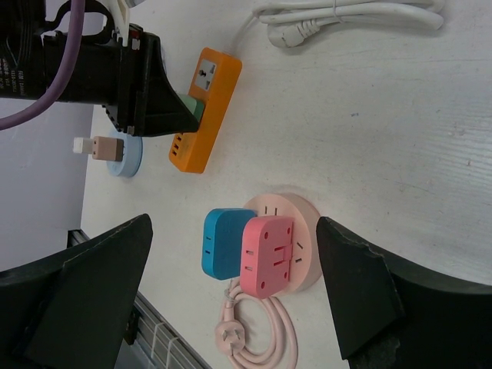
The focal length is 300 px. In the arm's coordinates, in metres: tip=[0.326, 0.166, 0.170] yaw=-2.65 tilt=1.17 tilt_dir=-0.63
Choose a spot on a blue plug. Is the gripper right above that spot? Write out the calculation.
Blue plug: at (224, 223)
Going straight down, the gripper lands at: (366, 221)
Gap right in the picture ≈ -0.097 m
Gap up in the picture ≈ -0.004 m
Picture right, in the arm's axes = (cos(yaw), sin(yaw)) = (cos(-2.65), sin(-2.65)) = (-0.882, -0.472)
Picture up, in the arm's axes = (-sin(yaw), cos(yaw)) = (0.472, -0.882)
Move = gap right × picture right + gap up × picture up = -0.097 × (-0.882, -0.472) + (-0.004) × (0.472, -0.882) = (0.084, 0.049) m
New position = tip + move = (0.326, 0.166) + (0.084, 0.049) = (0.410, 0.215) m
Distance to move = √(0.084² + 0.049²) = 0.097 m
Lined up (within 0.02 m)? 0.097 ≥ 0.02, so no
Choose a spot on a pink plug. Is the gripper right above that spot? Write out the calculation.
Pink plug: at (267, 234)
Going straight down, the gripper lands at: (366, 221)
Gap right in the picture ≈ -0.050 m
Gap up in the picture ≈ -0.012 m
Picture right, in the arm's axes = (cos(yaw), sin(yaw)) = (cos(-2.65), sin(-2.65)) = (-0.882, -0.472)
Picture up, in the arm's axes = (-sin(yaw), cos(yaw)) = (0.472, -0.882)
Move = gap right × picture right + gap up × picture up = -0.050 × (-0.882, -0.472) + (-0.012) × (0.472, -0.882) = (0.038, 0.034) m
New position = tip + move = (0.326, 0.166) + (0.038, 0.034) = (0.364, 0.200) m
Distance to move = √(0.038² + 0.034²) = 0.051 m
Lined up (within 0.02 m)? 0.051 ≥ 0.02, so no
